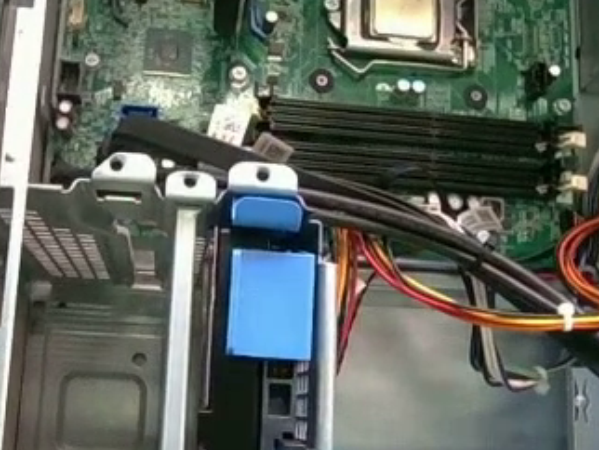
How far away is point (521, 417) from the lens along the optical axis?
347 mm

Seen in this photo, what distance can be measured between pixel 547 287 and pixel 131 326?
17.1cm

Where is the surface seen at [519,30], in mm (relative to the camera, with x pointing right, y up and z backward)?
(107, 95, -377)

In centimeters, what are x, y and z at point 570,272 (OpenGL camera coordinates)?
(11.1, -2.0, -31.1)

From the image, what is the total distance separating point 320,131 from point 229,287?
0.17 metres

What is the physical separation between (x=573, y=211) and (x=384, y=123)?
97mm

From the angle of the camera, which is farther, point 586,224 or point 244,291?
point 586,224

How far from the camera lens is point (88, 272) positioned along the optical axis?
29.1 centimetres

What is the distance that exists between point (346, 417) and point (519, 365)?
0.08 m

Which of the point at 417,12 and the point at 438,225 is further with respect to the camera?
the point at 417,12

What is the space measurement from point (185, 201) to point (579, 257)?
0.22 meters

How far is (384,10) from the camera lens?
35.9cm

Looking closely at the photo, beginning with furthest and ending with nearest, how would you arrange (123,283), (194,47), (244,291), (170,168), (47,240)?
(194,47), (123,283), (170,168), (47,240), (244,291)

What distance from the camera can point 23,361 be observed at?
303mm

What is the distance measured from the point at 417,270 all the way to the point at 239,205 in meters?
0.19

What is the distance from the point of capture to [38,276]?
0.975 feet

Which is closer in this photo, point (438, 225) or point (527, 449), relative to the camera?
point (438, 225)

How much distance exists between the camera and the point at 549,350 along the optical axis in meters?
0.34

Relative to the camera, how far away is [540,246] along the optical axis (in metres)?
0.35

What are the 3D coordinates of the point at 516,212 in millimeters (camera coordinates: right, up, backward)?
(101, 5, -353)

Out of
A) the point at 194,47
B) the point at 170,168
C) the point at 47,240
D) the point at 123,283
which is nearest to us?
the point at 47,240

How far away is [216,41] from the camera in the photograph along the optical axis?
1.132ft

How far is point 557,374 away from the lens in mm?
312
